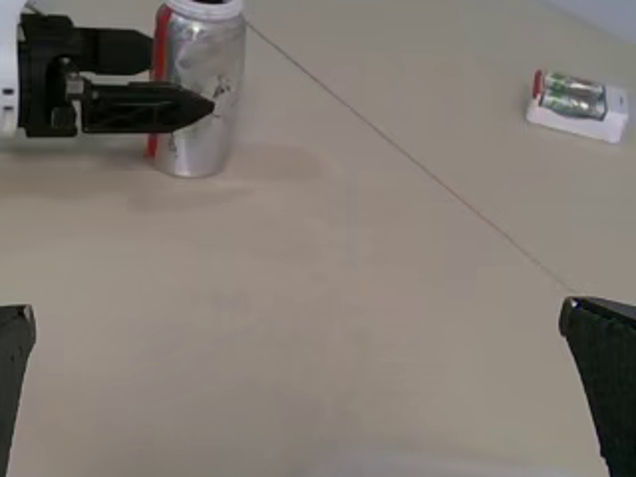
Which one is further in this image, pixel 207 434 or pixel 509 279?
pixel 509 279

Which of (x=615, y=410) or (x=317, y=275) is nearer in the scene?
(x=615, y=410)

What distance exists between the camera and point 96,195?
45.4 centimetres

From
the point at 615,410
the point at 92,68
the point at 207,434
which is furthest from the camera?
the point at 92,68

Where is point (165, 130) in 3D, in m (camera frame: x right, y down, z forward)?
(-0.085, -0.060, 0.428)

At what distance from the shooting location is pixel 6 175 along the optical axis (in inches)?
17.93

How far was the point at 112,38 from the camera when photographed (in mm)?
430

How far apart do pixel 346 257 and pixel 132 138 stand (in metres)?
0.173

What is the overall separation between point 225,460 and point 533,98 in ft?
1.433

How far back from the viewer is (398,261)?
455 millimetres

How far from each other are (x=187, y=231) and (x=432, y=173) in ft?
0.625

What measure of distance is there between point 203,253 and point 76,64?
0.121 metres

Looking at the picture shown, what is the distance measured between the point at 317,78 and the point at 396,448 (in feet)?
1.275

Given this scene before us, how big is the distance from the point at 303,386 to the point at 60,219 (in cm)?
17.4

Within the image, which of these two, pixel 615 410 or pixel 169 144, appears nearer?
pixel 615 410

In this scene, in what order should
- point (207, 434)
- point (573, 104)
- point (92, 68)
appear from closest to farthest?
point (207, 434), point (92, 68), point (573, 104)

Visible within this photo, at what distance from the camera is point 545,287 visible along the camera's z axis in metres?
0.460

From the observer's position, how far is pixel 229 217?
1.513 ft

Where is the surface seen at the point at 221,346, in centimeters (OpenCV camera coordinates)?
(-4.7, 5.1, 36.9)

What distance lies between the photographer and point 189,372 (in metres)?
0.352

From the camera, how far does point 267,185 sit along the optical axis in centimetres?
49.6

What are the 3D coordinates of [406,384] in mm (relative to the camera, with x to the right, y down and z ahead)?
(40, 68, 371)

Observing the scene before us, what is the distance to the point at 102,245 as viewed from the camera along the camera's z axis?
41.8 cm
